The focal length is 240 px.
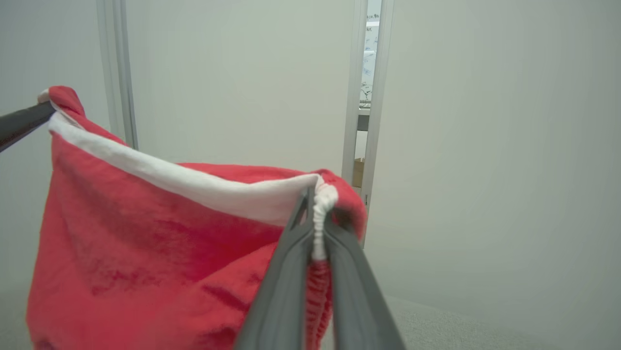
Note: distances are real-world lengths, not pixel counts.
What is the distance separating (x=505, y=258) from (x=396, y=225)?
309 mm

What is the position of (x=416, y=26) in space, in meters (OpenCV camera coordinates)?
(0.284, -0.390, 0.626)

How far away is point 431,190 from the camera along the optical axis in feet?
2.27

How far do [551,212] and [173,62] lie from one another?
126.9cm

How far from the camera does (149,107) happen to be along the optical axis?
3.075 feet

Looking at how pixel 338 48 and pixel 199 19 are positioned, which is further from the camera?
pixel 199 19

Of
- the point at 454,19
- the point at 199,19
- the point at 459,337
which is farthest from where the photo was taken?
the point at 199,19

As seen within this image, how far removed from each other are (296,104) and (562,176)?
2.470ft

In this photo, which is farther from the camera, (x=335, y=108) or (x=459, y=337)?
(x=335, y=108)

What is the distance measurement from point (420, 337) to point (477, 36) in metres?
0.70

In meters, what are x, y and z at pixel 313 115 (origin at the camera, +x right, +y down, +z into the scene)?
(0.013, -0.184, 0.763)

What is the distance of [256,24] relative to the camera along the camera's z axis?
748 mm

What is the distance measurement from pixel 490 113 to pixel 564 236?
1.259ft

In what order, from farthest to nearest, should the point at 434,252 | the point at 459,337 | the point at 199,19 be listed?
the point at 199,19 > the point at 434,252 > the point at 459,337

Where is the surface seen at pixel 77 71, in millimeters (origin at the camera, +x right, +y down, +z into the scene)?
(-826, -363, 815)

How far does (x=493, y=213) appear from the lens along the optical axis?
25.66 inches

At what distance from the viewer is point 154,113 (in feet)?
3.08

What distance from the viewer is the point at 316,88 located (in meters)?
0.74

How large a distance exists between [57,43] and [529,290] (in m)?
1.67

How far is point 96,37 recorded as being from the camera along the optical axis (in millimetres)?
771

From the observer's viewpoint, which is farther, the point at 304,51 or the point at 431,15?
the point at 304,51

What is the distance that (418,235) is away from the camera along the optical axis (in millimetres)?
726

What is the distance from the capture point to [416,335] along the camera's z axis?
1.327ft
